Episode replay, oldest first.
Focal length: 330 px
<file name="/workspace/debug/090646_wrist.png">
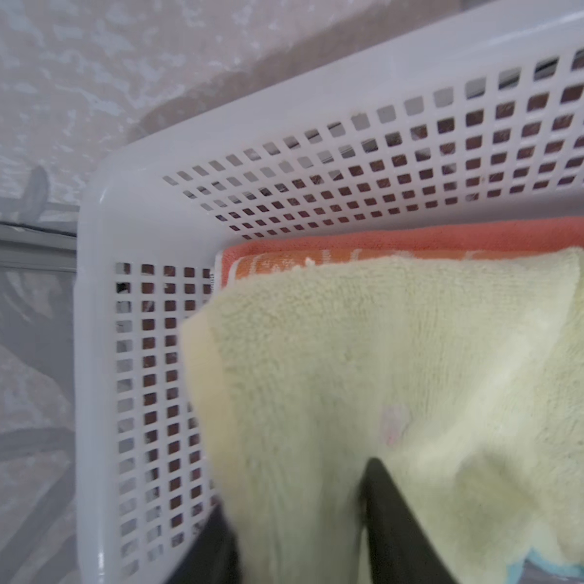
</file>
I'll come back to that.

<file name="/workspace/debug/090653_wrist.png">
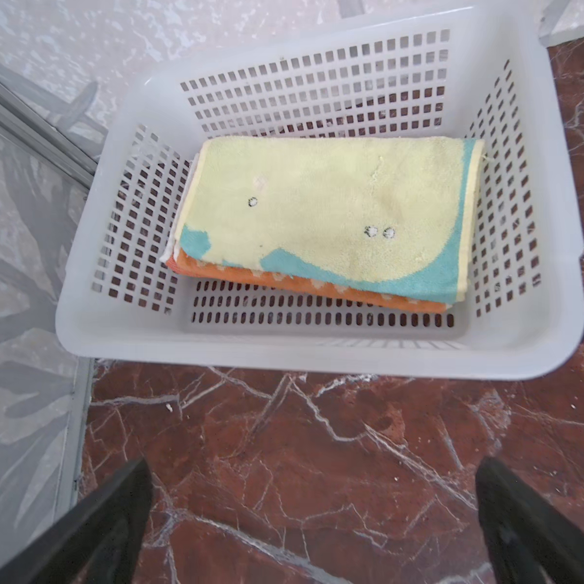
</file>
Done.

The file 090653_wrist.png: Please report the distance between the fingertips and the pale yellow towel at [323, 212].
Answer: Around 226 millimetres, I'd say.
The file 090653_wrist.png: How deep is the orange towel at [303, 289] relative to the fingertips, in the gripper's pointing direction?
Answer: 206 millimetres from the fingertips.
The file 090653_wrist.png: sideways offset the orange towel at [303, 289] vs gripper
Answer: Approximately 6 millimetres left.
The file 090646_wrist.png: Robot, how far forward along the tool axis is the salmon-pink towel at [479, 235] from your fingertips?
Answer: Something like 105 millimetres.
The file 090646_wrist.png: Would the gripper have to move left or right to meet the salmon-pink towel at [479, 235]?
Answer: Right, I think.
